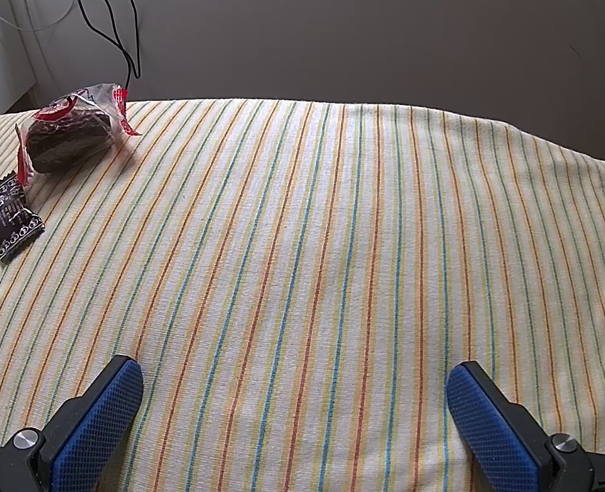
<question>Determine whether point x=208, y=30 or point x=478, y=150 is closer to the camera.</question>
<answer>point x=478, y=150</answer>
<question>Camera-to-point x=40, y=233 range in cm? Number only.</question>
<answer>14.0</answer>
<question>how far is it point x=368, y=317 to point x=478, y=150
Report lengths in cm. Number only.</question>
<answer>11.4</answer>
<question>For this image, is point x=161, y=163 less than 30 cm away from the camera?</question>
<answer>Yep.</answer>
